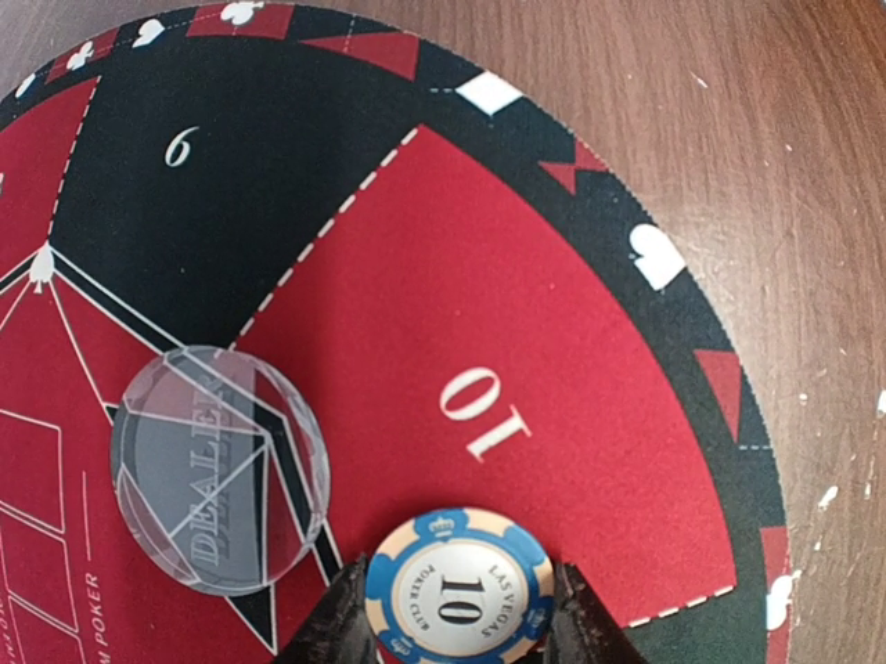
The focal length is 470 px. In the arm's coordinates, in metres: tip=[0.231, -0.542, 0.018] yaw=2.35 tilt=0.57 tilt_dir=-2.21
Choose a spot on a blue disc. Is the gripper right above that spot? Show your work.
Blue disc: at (460, 580)
Spot straight below the gripper: (461, 587)
Error right in the picture ~ 0.001 m
Error up in the picture ~ 0.005 m
Picture right, in the arm's axes = (cos(yaw), sin(yaw)) = (cos(2.35), sin(2.35)) = (-0.703, 0.711)
Picture up, in the arm's axes = (-sin(yaw), cos(yaw)) = (-0.711, -0.703)
Move = error right * picture right + error up * picture up = 0.001 * (-0.703, 0.711) + 0.005 * (-0.711, -0.703) = (-0.004, -0.003) m
New position = tip + move = (0.231, -0.542) + (-0.004, -0.003) = (0.227, -0.545) m
Distance to move = sqrt((-0.004)**2 + (-0.003)**2) = 0.005 m
Lined up (within 0.02 m)? 0.005 < 0.02, so yes
